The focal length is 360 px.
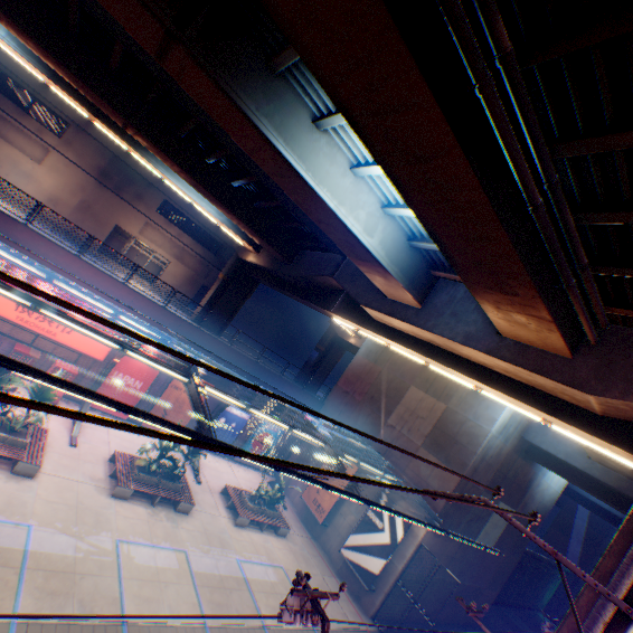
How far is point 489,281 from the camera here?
9.04m

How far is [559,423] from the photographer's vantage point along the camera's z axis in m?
10.8

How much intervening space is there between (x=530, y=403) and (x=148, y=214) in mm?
37964

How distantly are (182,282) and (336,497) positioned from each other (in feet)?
95.2

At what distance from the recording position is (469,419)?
21137mm

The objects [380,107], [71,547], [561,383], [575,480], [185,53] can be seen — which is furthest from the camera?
[575,480]

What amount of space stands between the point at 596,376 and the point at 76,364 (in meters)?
22.4

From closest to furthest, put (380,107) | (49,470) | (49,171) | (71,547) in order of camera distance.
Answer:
(380,107)
(71,547)
(49,470)
(49,171)

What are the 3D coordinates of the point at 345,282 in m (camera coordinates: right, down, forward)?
(1.44, -1.74, 18.51)

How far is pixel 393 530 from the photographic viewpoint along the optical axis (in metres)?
19.7

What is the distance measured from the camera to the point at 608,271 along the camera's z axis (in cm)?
819

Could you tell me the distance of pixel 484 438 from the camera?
20037 mm

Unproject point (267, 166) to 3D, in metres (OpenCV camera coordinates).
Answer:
(-1.52, -4.65, 11.16)

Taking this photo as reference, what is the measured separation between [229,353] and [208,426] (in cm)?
1450

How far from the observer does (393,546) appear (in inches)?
759

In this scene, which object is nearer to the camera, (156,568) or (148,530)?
(156,568)

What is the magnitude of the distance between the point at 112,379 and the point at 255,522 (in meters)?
11.7

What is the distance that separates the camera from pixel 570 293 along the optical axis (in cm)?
831

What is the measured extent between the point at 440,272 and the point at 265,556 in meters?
16.3

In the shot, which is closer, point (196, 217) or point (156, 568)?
point (156, 568)

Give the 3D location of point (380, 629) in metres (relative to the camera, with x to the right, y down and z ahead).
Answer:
(3.35, 16.38, 18.46)

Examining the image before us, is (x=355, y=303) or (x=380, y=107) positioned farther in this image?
(x=355, y=303)

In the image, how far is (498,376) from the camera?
1242cm
